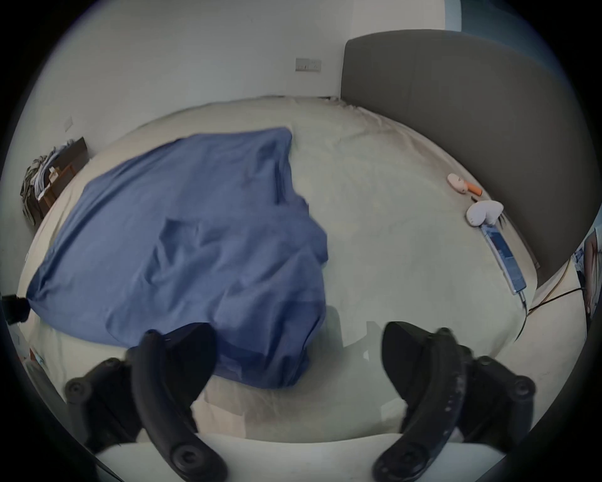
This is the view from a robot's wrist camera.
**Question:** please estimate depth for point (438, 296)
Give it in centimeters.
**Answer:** ~14.9 cm

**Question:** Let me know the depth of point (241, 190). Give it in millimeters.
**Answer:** ~223 mm

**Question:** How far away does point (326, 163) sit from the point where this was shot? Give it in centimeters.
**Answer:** ~29.0 cm

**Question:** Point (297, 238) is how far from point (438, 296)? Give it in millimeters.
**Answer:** ~167 mm

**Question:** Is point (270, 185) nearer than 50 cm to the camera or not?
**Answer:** yes

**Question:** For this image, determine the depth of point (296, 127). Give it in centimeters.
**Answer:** ~42.3 cm

